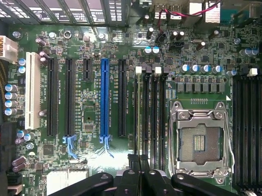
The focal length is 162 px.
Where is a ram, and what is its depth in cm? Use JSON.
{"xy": [138, 138], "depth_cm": 19.1}
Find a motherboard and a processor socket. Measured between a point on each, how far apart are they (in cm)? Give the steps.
Motherboard: at (94, 102), depth ≈ 19.6 cm
Processor socket: at (201, 141), depth ≈ 19.9 cm
Gap in the image plane ≈ 14.0 cm
Depth gap = 19.9 − 19.6 = 0.3 cm
Total distance = √(gap in the image plane² + depth gap²) = √(14.0² + 0.3²) = 14.0 cm
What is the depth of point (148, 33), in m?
0.194
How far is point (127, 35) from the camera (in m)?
0.199
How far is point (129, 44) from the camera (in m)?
0.199
